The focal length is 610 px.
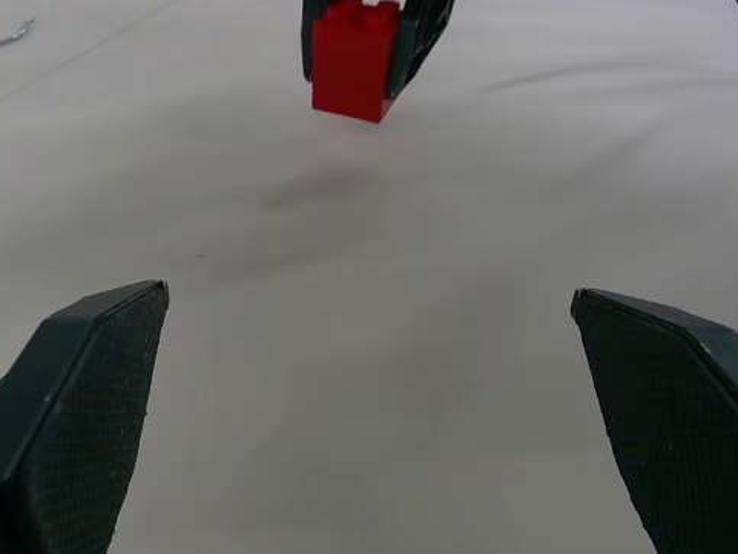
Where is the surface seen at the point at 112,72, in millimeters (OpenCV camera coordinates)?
(-160, -128, 365)

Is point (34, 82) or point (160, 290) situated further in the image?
point (34, 82)

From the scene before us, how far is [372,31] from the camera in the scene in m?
0.234

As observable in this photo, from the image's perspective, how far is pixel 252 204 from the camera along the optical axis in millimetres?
255

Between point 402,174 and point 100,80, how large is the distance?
21.2 cm

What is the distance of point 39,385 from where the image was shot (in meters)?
0.062

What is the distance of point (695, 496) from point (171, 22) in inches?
18.20

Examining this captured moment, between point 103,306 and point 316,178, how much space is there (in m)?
0.195

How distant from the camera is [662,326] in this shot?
81 millimetres

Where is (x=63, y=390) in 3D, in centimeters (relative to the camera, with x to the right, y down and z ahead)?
(-3.3, 1.2, 6.3)

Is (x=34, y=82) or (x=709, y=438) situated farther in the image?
(x=34, y=82)

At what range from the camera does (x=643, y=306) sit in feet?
0.300

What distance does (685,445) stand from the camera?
7.5 centimetres

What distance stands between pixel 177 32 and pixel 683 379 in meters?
0.430

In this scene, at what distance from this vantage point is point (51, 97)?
0.338 metres

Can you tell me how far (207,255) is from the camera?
0.229 metres

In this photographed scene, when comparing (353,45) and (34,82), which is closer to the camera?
(353,45)

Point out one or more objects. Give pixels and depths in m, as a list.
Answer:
- red cube (353, 54): 0.241 m
